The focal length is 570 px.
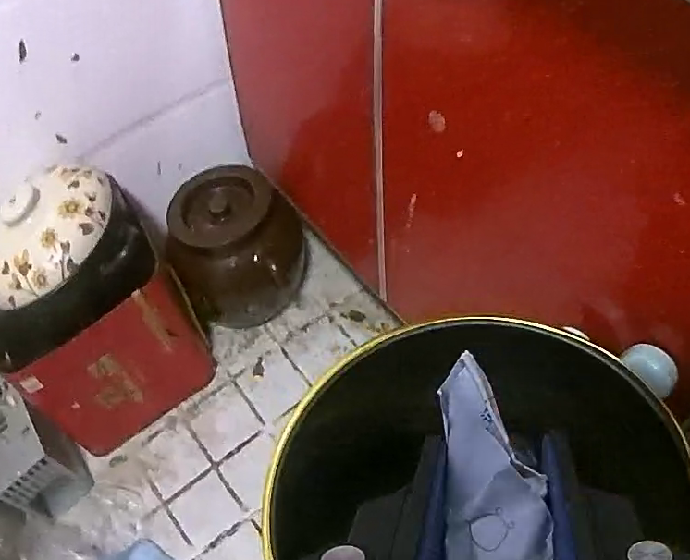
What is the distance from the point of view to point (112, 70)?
0.721 meters

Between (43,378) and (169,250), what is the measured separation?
0.269m

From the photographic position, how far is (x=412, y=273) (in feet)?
2.159

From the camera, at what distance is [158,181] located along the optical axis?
89.9 cm

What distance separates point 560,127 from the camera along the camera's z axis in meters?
0.335

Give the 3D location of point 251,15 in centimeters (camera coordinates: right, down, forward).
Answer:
(-13.5, -33.2, 66.4)

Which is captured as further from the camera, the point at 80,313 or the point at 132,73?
the point at 132,73

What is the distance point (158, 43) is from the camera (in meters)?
0.738

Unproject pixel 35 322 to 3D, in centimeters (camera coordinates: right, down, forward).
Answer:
(-38.3, 4.4, 61.9)

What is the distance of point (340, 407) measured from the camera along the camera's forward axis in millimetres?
337

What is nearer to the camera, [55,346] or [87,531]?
[55,346]

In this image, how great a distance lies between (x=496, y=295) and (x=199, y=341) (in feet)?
1.549

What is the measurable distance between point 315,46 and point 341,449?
0.407 m

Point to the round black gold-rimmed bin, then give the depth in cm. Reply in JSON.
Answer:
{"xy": [337, 421], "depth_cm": 34.0}

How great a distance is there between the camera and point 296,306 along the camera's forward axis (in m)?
0.953

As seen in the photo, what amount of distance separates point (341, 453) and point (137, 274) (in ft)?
1.367

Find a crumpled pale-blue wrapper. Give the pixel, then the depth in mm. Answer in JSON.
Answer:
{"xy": [489, 525], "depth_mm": 96}

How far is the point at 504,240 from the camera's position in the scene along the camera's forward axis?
0.460 metres

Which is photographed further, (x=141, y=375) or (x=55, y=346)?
(x=141, y=375)
